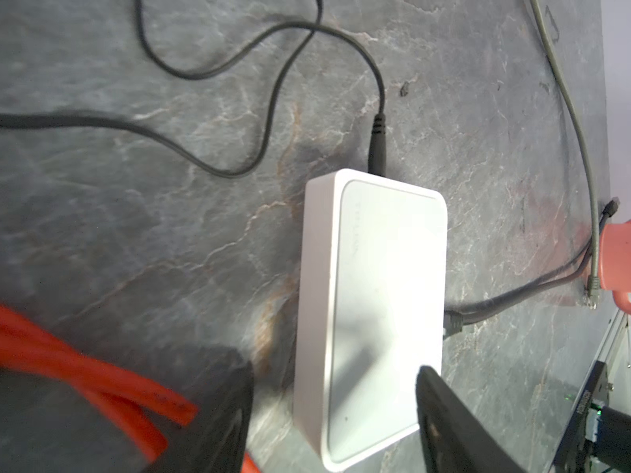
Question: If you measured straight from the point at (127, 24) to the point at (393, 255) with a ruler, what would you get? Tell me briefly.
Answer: Around 11.5 centimeters.

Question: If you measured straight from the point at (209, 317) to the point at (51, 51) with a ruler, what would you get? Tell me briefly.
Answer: Around 8.2 centimeters.

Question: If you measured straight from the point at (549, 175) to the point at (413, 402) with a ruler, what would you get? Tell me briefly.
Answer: Around 27.3 centimeters.

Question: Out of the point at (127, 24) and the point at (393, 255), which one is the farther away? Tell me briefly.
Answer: The point at (393, 255), by depth.

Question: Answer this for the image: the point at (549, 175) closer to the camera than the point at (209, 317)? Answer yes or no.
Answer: No

